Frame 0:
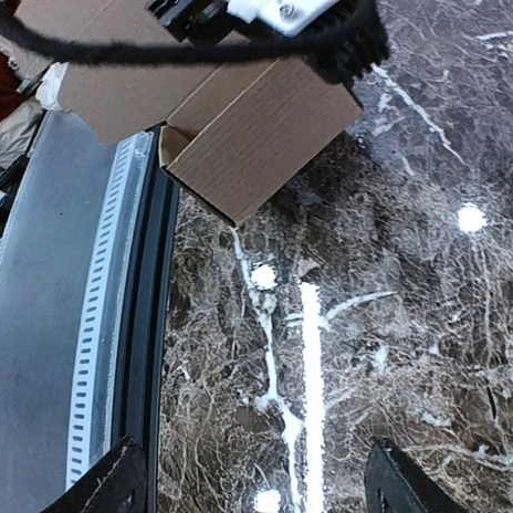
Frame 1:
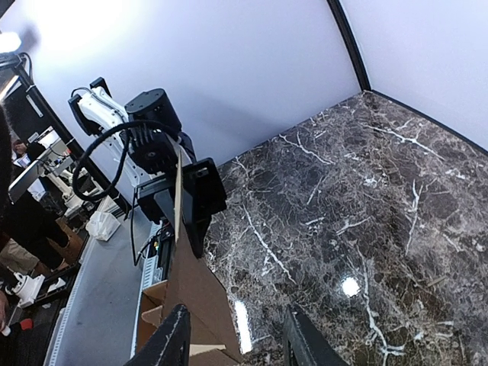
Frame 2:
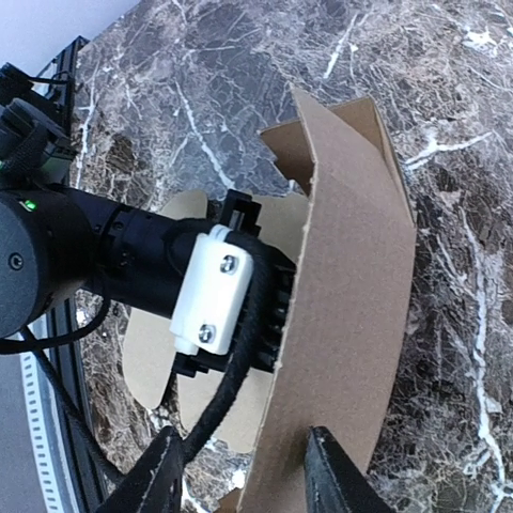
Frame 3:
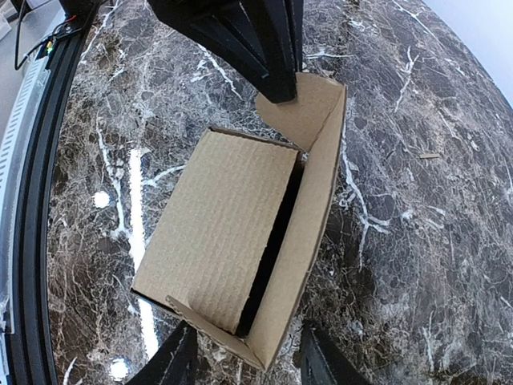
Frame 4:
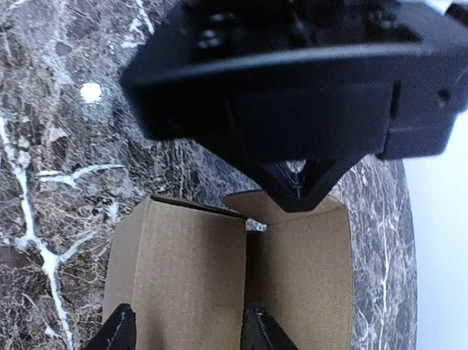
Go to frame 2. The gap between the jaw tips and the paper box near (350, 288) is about 6cm.
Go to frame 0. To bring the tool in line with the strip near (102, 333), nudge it left.
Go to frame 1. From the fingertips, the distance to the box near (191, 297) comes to 11cm.
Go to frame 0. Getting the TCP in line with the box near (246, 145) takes 1cm left and 6cm up.
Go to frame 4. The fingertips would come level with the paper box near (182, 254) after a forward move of 5cm.
